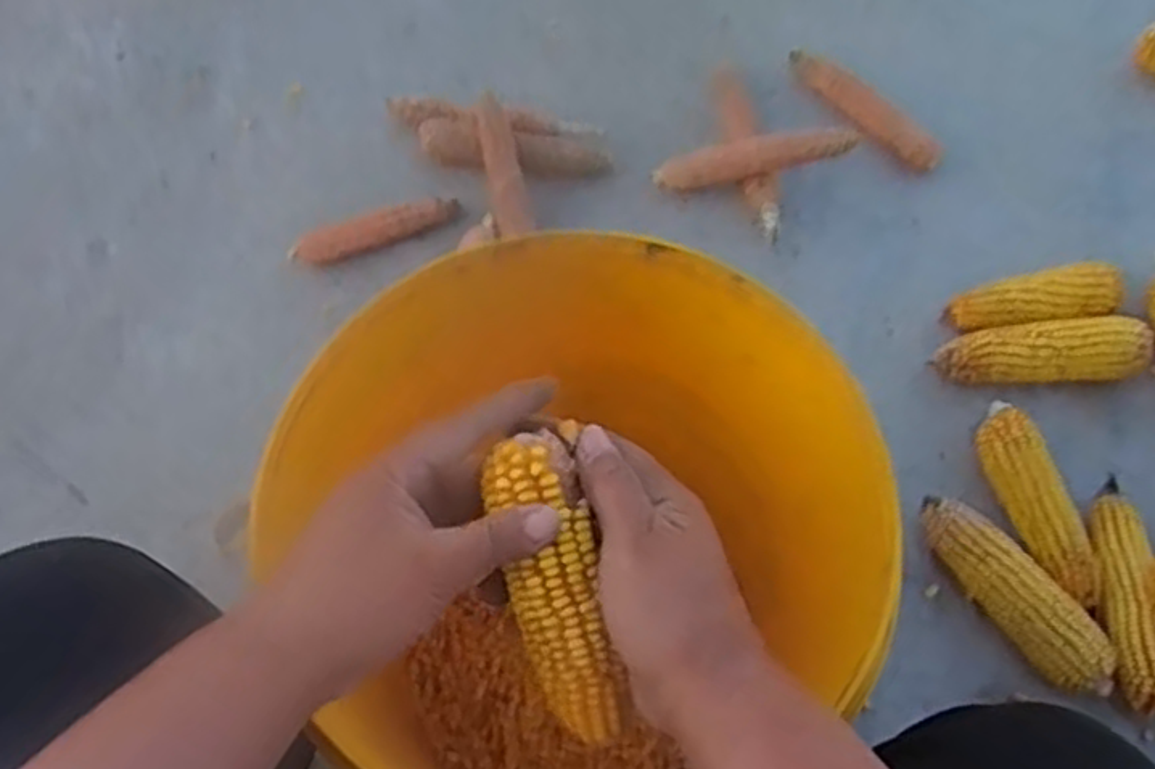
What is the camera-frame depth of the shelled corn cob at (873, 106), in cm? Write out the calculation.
Opposite edges: (792, 51), (937, 166)
Actual span across the view ≈ 17.2 cm
Span in pixels = √((937 - 792)² + (166 - 51)²) = 185 px
Focal length ≈ 1010 px
Depth = focal length × actual span / span in pixels = 1010 × 17.2 / 185 = 93.9 cm
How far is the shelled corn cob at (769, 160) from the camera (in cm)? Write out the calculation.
Opposite edges: (652, 178), (860, 137)
Actual span across the view ≈ 18.9 cm
Span in pixels = √((860 - 652)² + (178 - 137)²) = 212 px
Depth = focal length × actual span / span in pixels = 1010 × 18.9 / 212 = 90.0 cm
